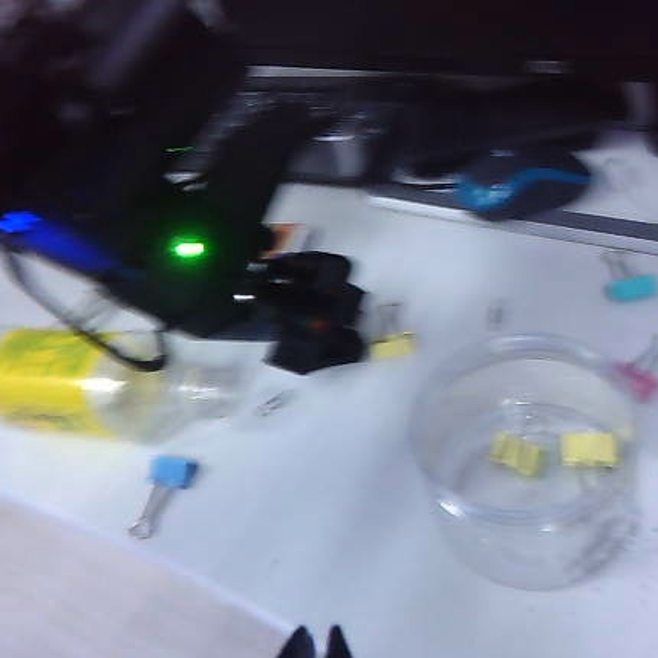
open gripper how much for the blue mouse located at (507, 184) (centimetres)?

4.2 cm

I want to know how far the blue mouse located at (507, 184) is from the camera. (Unit: centimetres)

45.6 cm

The blue mouse located at (507, 184), length end to end (centimetres)?

9.0 cm

